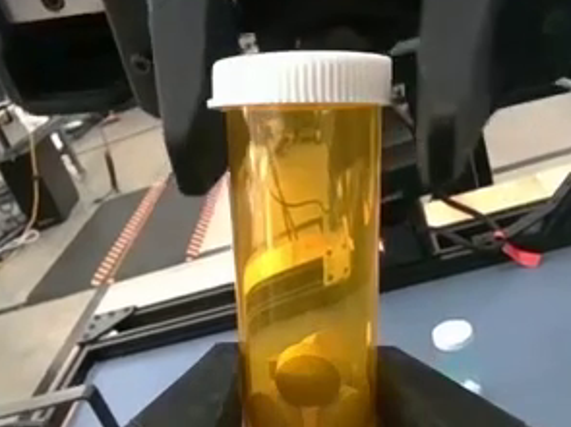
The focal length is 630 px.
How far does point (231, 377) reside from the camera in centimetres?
8.8

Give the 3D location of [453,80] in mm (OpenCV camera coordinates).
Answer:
(22, -18, 86)

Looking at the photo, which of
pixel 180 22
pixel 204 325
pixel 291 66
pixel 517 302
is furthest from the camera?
pixel 204 325

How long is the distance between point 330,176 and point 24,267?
3.865 meters

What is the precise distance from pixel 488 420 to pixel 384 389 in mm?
20

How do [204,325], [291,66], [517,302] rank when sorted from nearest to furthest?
1. [291,66]
2. [517,302]
3. [204,325]

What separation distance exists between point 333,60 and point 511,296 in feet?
1.661

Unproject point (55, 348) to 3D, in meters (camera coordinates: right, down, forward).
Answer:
(-0.970, 0.569, 2.551)

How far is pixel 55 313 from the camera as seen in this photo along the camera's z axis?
9.450 ft

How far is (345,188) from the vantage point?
0.091 metres

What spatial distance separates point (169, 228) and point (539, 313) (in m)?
2.985

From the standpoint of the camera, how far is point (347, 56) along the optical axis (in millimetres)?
88

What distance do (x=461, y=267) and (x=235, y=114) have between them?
1.808 ft

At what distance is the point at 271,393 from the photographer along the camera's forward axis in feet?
0.309

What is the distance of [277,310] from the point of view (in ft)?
0.304

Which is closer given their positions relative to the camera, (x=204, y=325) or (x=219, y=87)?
(x=219, y=87)

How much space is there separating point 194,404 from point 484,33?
0.066 meters

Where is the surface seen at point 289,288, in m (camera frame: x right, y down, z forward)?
(0.000, 0.011, 0.092)

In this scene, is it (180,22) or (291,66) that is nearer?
(291,66)

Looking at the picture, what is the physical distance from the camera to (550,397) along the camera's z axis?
430mm

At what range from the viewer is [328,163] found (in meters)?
0.090

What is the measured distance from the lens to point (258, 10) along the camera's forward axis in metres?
0.159

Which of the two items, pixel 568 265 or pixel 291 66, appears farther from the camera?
pixel 568 265
